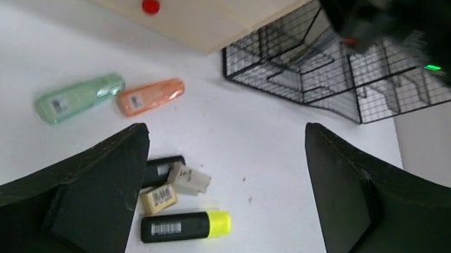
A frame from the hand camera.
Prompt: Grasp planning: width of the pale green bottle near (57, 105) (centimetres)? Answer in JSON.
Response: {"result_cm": 2.4}

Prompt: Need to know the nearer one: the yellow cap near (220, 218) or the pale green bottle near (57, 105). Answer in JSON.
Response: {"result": "pale green bottle"}

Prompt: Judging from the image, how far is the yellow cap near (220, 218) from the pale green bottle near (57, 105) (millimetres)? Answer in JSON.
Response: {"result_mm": 204}

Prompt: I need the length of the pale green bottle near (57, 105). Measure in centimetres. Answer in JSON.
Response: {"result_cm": 8.4}

